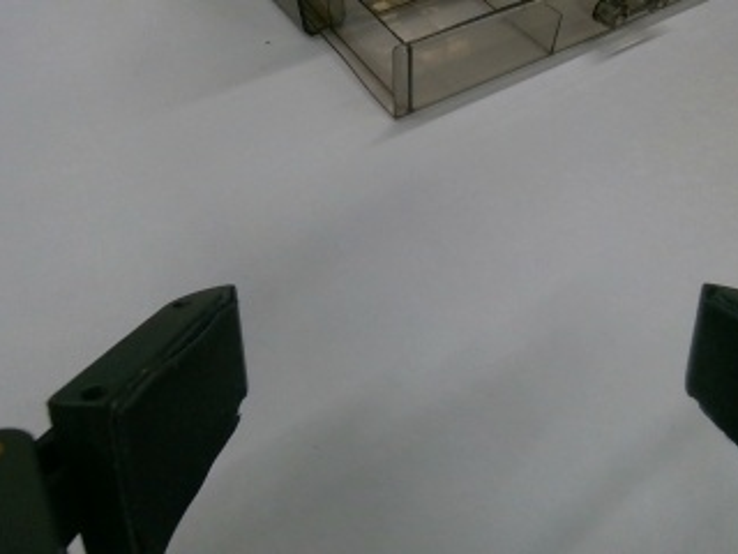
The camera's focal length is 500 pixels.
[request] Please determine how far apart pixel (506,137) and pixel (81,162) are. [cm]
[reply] 15.9 cm or so.
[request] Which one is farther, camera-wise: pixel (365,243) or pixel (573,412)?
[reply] Pixel (365,243) is further.
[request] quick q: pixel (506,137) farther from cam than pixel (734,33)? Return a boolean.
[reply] False
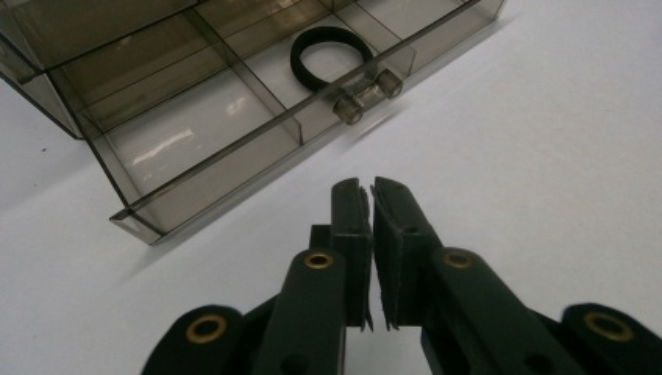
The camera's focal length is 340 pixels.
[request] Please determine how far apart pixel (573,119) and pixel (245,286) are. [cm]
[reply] 18.0 cm or so.
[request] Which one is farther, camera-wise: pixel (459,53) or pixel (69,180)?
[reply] Pixel (459,53) is further.
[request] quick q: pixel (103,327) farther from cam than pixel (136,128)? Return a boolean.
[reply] False
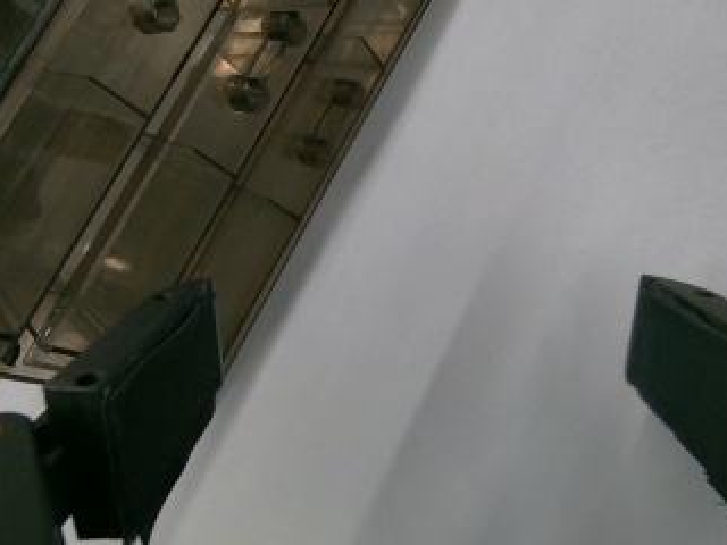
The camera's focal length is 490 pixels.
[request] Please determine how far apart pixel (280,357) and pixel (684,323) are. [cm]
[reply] 13.6 cm or so.
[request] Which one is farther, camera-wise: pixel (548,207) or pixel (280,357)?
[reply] Pixel (280,357) is further.
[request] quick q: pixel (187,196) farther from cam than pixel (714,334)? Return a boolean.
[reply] True
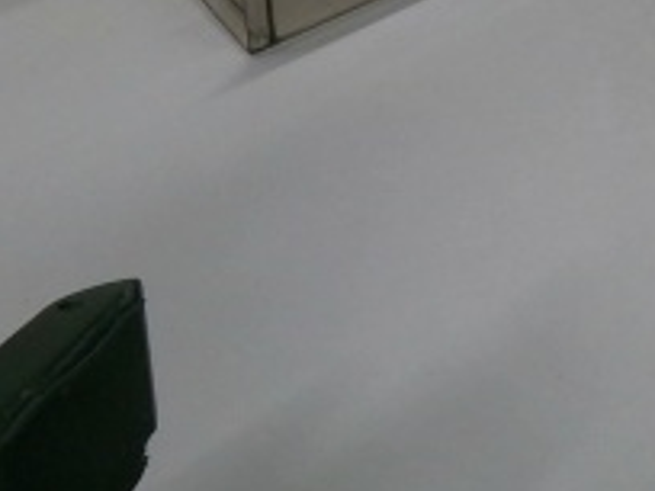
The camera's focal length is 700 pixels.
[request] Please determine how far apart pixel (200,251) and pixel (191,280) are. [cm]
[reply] 0.7 cm or so.
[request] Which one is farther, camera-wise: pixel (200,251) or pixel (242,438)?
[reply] Pixel (200,251) is further.
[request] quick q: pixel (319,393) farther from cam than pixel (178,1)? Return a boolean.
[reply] False
